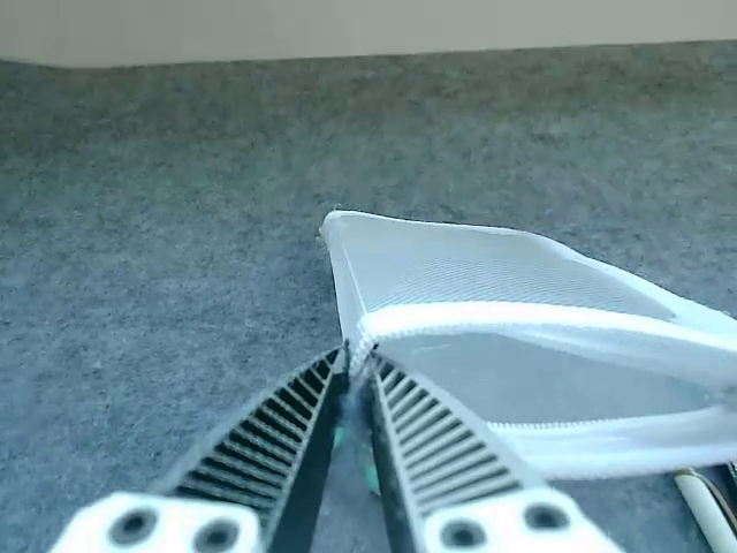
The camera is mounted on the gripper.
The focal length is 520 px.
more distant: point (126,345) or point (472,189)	Point (472,189)
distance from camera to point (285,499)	8.2 centimeters
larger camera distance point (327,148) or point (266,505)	Point (327,148)
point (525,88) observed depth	43.6 centimeters
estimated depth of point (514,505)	7.5 centimeters
